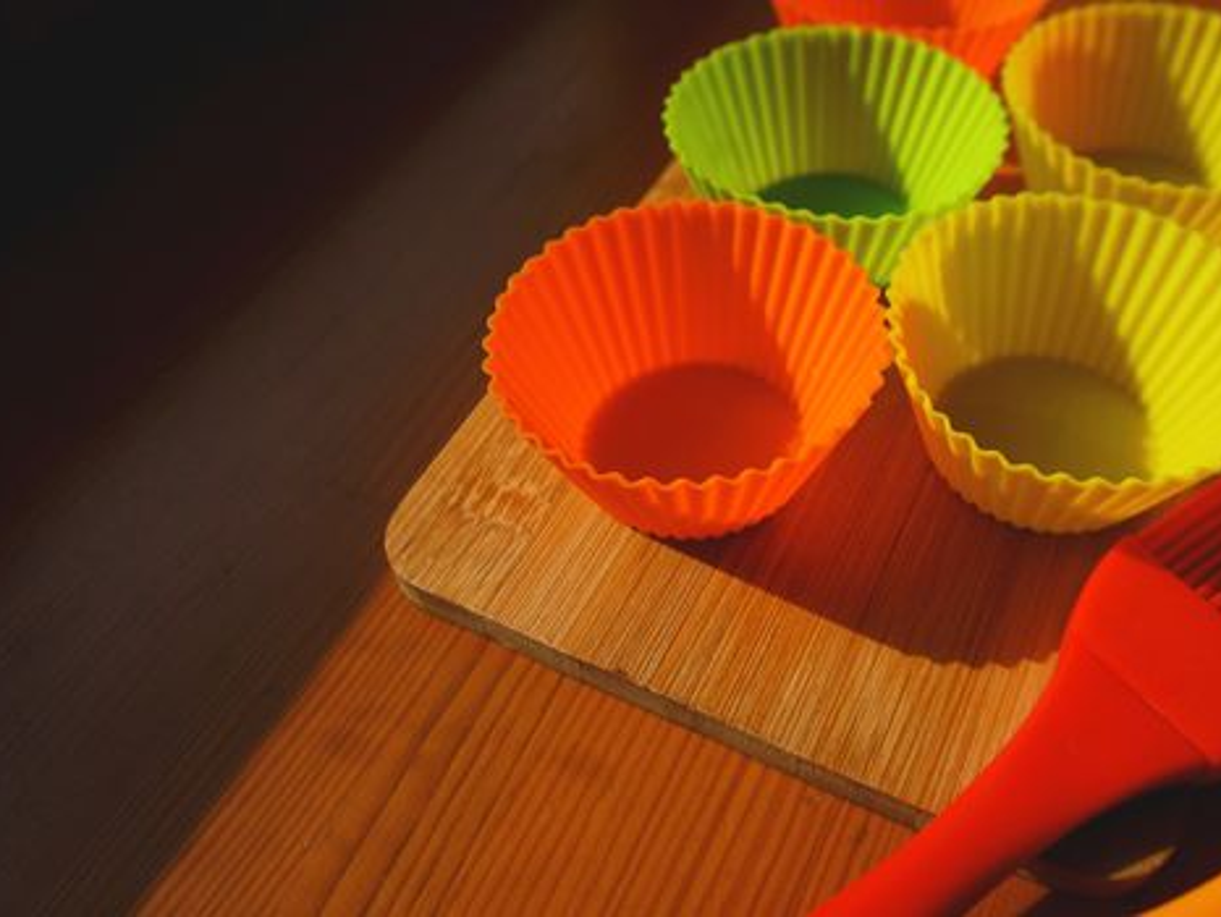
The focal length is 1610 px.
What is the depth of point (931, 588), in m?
0.27
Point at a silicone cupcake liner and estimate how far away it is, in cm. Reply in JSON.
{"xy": [1080, 357], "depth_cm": 29.9}
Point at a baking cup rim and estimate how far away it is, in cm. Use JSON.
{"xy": [1093, 480], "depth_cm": 25.2}
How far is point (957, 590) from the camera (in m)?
0.27
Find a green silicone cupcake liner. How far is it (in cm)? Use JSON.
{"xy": [839, 132], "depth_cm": 33.1}
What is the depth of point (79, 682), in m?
0.27
